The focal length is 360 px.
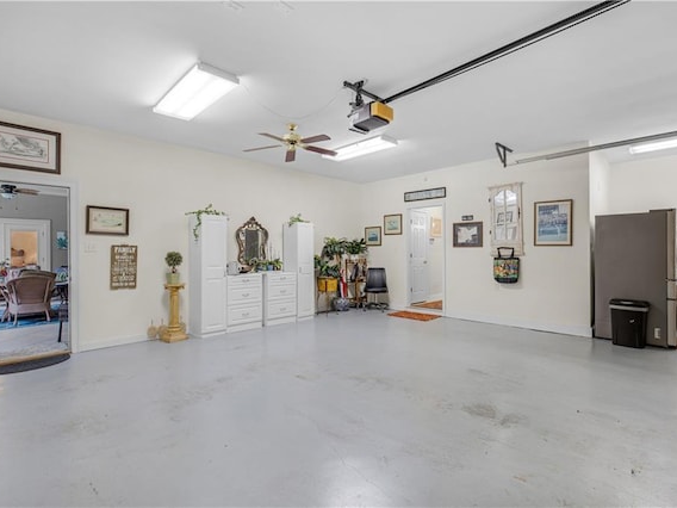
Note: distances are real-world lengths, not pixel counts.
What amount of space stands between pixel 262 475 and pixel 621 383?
11.1 feet

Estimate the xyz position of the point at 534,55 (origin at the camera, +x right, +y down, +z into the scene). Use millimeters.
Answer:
(1637, -1654, 2948)

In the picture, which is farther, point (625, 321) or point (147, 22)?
point (625, 321)

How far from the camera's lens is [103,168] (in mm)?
4887

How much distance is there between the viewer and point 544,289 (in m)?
5.65

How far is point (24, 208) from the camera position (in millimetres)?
9394

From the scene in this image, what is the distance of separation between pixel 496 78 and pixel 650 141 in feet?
10.5

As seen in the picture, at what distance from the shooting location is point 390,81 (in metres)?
3.39

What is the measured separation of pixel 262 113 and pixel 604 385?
14.8 feet

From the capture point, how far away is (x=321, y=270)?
24.0 feet

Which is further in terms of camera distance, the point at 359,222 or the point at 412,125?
the point at 359,222

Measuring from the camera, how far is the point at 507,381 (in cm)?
343

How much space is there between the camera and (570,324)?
17.6 ft

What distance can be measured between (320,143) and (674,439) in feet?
16.4

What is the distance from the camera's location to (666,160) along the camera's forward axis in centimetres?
599

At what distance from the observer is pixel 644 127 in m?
4.58

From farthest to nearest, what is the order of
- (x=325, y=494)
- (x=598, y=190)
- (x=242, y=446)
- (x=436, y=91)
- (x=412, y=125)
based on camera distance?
(x=598, y=190) → (x=412, y=125) → (x=436, y=91) → (x=242, y=446) → (x=325, y=494)

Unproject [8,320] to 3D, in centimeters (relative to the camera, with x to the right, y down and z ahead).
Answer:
(-583, 117, 649)

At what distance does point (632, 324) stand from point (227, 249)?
5945 millimetres

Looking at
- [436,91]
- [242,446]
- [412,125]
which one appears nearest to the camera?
[242,446]

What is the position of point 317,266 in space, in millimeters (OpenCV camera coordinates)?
(-421, 258, 7372)

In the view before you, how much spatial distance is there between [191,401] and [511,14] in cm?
381

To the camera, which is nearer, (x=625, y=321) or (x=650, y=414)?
(x=650, y=414)
